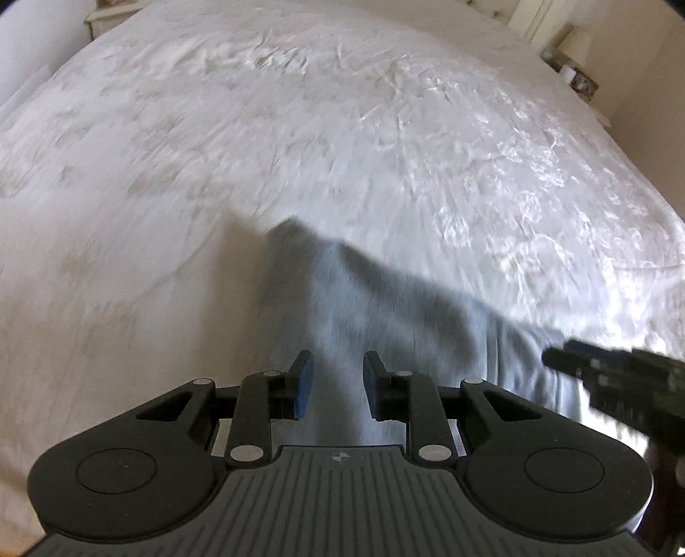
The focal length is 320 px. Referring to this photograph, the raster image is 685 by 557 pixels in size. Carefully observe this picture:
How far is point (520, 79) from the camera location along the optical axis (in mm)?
750

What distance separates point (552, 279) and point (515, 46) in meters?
1.42

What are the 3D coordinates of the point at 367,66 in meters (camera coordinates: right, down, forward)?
(0.052, -0.412, 0.487)

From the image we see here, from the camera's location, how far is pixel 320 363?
21.6 centimetres

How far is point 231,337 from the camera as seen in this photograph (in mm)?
219

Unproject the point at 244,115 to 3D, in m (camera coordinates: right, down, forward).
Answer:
(-0.118, -0.212, 0.340)

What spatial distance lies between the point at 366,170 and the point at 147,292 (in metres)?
0.26

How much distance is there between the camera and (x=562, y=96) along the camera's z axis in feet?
2.72

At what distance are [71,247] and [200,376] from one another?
0.18 meters

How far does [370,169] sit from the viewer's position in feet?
1.11

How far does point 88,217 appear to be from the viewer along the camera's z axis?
0.23 meters

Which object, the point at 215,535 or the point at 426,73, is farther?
the point at 426,73

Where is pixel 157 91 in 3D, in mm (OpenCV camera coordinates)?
(-264, -284, 339)

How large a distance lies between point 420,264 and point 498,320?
0.10 meters

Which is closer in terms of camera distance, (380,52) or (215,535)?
(215,535)

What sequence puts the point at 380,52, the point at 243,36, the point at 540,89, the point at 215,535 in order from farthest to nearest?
the point at 540,89
the point at 380,52
the point at 243,36
the point at 215,535

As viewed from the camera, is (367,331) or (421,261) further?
(421,261)

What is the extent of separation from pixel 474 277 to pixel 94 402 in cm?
35.4

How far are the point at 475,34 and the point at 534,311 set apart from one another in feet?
4.05

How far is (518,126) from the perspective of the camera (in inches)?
20.83

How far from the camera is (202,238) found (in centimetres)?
25.2

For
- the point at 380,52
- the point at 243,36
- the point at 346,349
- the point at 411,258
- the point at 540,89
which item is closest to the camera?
the point at 346,349

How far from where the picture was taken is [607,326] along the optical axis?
1.063 feet
